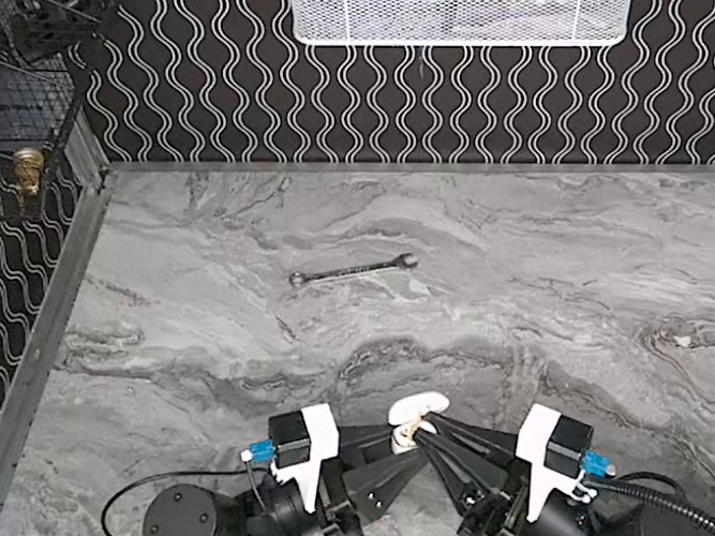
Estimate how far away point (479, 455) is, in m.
0.612
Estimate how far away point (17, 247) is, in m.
1.064
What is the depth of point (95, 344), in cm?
103.2
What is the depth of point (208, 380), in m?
1.004
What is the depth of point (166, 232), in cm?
114.9
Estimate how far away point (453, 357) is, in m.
1.023
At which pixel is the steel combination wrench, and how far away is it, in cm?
(400, 257), 112.2 cm
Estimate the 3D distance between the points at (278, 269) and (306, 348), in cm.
13.7
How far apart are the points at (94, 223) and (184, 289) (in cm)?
20.0
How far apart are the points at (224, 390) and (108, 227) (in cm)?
33.7
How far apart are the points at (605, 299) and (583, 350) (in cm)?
8.4
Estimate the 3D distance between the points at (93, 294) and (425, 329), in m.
0.456
